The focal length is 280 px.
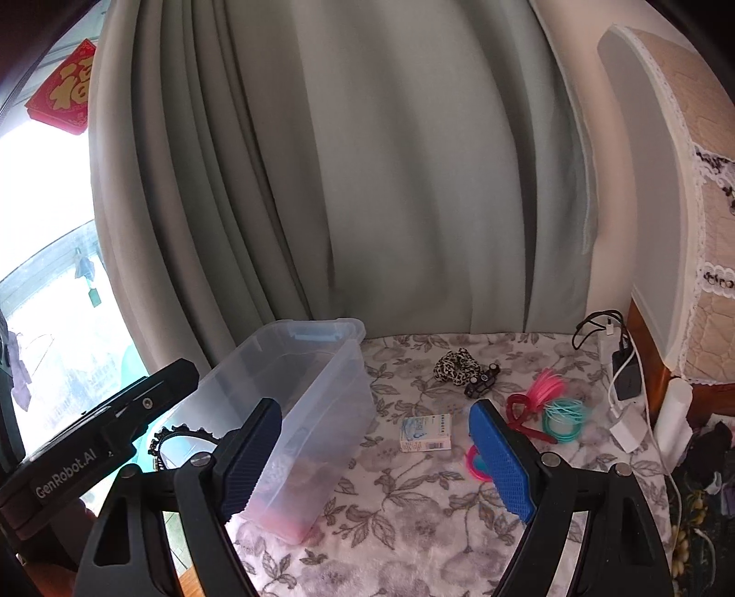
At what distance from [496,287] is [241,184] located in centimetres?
52.4

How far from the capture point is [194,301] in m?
0.377

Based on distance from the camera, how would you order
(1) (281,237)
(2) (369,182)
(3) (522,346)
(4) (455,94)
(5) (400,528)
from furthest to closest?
1. (1) (281,237)
2. (3) (522,346)
3. (2) (369,182)
4. (4) (455,94)
5. (5) (400,528)

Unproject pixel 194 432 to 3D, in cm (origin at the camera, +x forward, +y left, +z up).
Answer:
(30.4, 23.8, -14.5)

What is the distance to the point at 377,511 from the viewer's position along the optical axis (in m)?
0.298

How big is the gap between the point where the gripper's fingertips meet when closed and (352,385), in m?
0.251

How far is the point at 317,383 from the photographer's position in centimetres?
29.2

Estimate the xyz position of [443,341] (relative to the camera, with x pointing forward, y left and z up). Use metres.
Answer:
(0.570, -0.147, -0.037)

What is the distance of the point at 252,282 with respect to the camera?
547mm

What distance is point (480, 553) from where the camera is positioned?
211mm

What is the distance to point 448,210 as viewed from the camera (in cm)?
44.0

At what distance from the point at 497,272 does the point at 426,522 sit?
1.286ft

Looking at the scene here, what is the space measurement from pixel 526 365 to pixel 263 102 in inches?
27.66

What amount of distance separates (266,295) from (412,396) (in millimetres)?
386

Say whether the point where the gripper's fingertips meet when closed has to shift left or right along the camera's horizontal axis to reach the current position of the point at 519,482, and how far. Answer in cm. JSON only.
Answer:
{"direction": "right", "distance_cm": 4.2}

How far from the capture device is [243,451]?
78mm

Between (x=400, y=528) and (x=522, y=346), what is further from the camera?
(x=522, y=346)

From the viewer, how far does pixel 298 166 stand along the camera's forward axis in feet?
1.533

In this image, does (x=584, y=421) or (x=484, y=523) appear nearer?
(x=484, y=523)

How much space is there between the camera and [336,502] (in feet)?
1.052

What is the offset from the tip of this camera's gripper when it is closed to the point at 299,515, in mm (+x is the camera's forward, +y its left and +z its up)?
(140, 87, -189)

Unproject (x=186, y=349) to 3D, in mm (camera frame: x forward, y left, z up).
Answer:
(359, 280, -38)

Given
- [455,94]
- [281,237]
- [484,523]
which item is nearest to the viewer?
[484,523]

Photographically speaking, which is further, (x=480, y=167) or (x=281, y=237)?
(x=281, y=237)

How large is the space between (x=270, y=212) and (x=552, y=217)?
20.88 inches

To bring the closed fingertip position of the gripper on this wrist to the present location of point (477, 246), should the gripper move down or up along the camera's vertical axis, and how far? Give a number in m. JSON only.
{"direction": "up", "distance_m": 0.163}

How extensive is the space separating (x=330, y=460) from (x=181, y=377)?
26.1 cm
